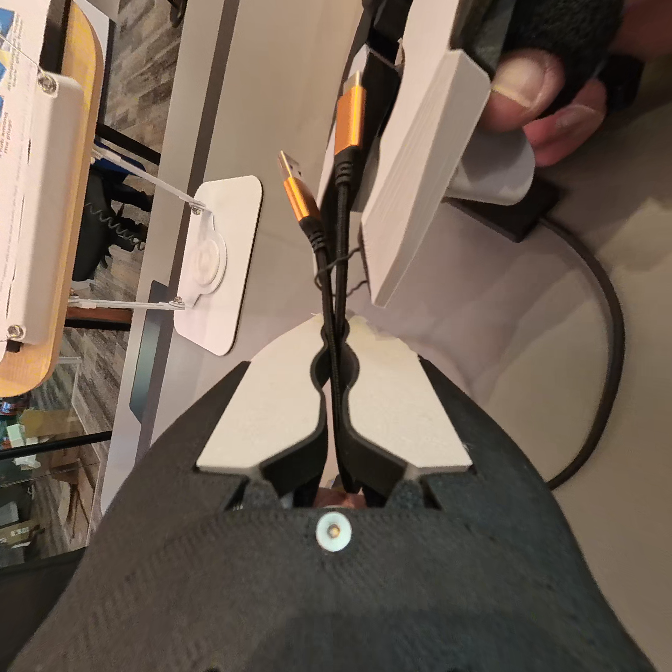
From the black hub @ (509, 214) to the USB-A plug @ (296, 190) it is thirteen centimetres.
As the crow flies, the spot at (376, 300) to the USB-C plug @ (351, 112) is seven centimetres.
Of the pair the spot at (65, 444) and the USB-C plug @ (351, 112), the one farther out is the spot at (65, 444).
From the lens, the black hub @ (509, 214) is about seventeen centimetres away.
